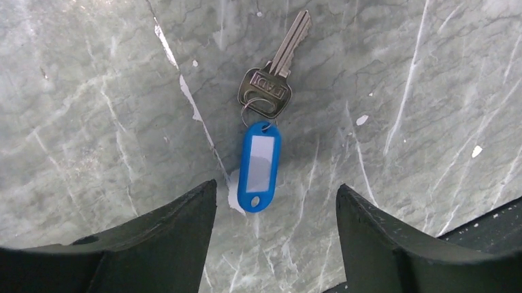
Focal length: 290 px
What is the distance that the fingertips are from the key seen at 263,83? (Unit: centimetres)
5.2
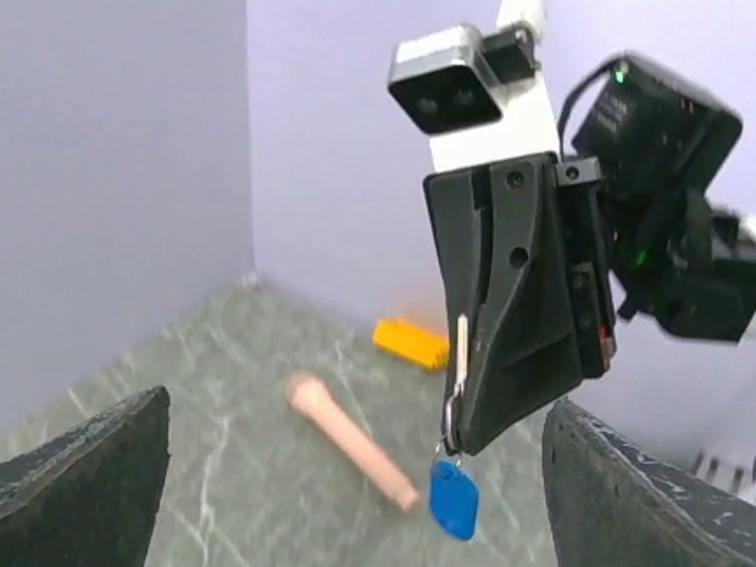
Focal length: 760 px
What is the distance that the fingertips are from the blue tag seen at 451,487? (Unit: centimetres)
15.8
